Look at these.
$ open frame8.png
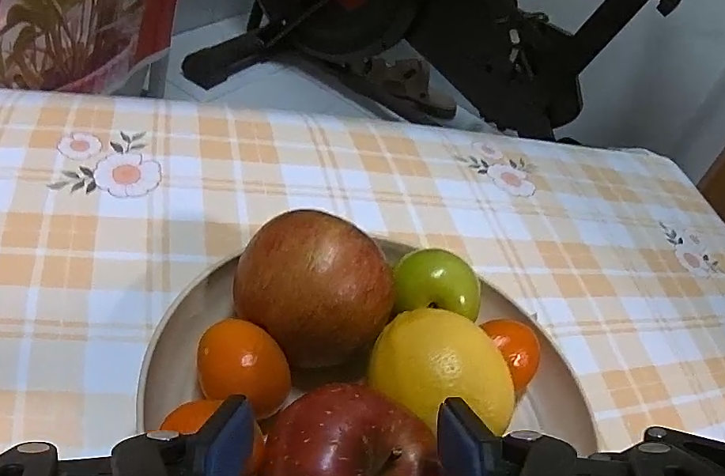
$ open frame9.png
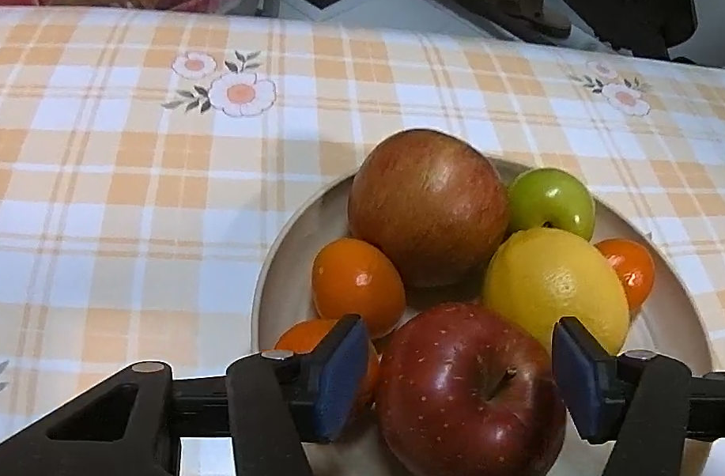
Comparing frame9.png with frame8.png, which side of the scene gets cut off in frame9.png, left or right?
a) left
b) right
b)
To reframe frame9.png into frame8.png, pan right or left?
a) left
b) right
b)
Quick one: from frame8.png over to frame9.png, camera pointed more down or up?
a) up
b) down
b)
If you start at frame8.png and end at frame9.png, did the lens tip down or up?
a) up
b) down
b)
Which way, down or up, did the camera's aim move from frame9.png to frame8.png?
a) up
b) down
a)
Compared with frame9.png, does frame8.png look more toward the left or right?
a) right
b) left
a)
